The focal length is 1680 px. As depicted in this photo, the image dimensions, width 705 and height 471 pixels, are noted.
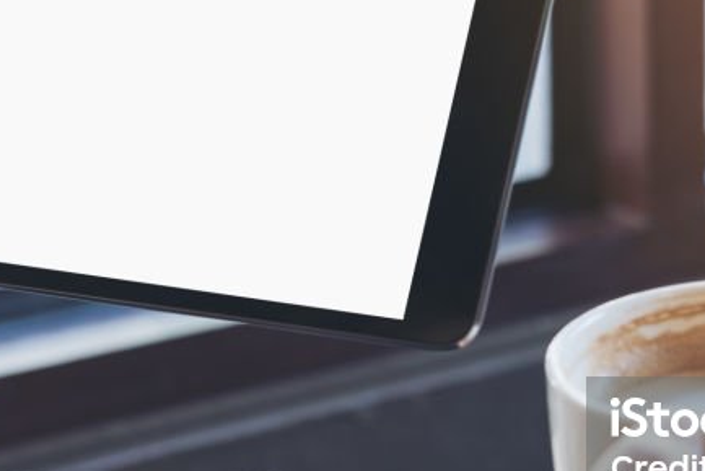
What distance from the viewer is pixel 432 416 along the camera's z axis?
1773mm

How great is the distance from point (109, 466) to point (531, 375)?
46 centimetres

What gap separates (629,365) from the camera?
55 centimetres

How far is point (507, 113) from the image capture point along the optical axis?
2.28 ft

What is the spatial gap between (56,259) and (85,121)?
0.07 m

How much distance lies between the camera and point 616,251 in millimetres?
1828

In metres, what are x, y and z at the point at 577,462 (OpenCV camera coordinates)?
(0.07, 0.07, 0.51)

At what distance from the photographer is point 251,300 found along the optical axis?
28.7 inches

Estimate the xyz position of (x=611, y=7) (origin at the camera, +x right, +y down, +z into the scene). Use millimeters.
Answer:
(279, -246, 1802)

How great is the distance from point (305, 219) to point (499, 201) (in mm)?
90

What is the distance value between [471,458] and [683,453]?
4.26 ft

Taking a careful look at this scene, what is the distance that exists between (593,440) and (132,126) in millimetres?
350

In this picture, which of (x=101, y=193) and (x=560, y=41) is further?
(x=560, y=41)

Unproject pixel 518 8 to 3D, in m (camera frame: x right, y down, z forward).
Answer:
(0.07, -0.10, 0.71)

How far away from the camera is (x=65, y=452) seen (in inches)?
65.5

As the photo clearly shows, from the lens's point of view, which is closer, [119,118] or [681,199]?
[119,118]

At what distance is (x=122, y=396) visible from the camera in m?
1.67

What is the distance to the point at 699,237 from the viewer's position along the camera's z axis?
1.87 meters

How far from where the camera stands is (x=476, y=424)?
1776 mm

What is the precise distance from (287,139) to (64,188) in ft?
0.37

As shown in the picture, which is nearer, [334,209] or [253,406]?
[334,209]
